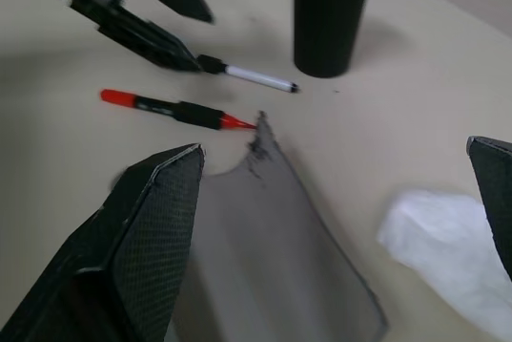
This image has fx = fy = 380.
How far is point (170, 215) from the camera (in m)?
0.076
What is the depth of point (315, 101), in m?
0.339
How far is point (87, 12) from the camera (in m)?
0.270
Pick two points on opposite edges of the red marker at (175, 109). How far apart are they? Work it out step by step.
True size ≈ 13.2 cm
Edges: (102, 91), (252, 128)
Size in pixels = √((252 - 102)² + (128 - 91)²) = 154 px
